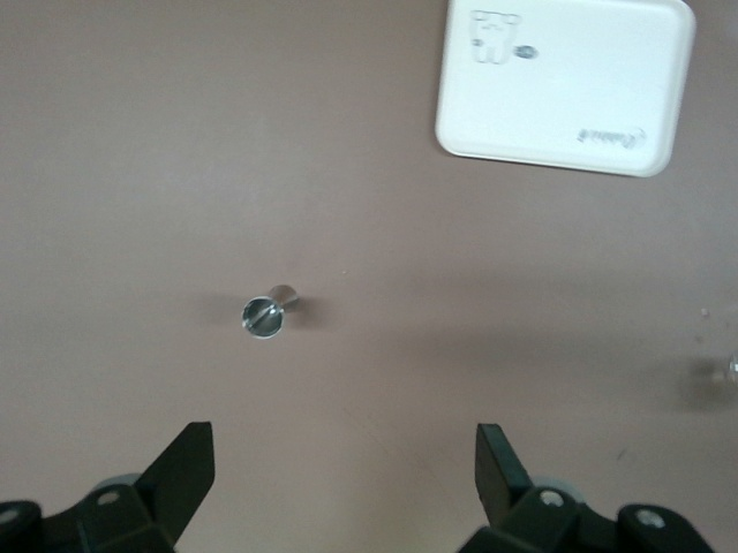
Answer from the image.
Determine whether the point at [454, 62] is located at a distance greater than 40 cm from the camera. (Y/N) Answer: Y.
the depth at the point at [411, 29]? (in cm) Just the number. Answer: 56.9
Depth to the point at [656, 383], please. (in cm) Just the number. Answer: 63.4
